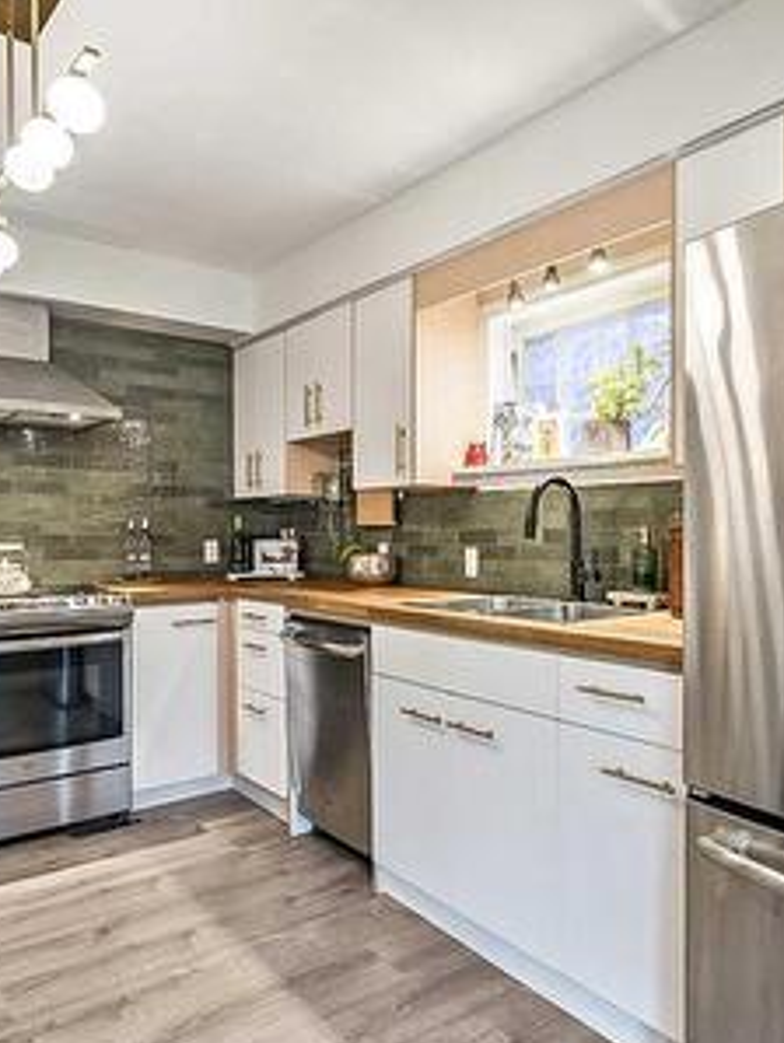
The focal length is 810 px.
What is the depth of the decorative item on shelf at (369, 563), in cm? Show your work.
Edges: (345, 563), (401, 563)
Physical size ≈ 24.2 cm
Apparent size = 401 - 345 = 56 px
Distance from the camera = focal length * physical size / apparent size = 810 * 24.2 / 56 = 350.0 cm
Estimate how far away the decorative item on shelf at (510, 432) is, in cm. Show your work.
Edges: (512, 400), (508, 465)
Physical size ≈ 24.3 cm
Apparent size = sqrt((512 - 508)^2 + (465 - 400)^2) = 65 px
Distance from the camera = focal length * physical size / apparent size = 810 * 24.3 / 65 = 302.8 cm
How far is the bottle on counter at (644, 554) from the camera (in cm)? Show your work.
Edges: (642, 524), (646, 591)
Physical size ≈ 20.7 cm
Apparent size = sqrt((646 - 642)^2 + (591 - 524)^2) = 67 px
Distance from the camera = focal length * physical size / apparent size = 810 * 20.7 / 67 = 250.3 cm
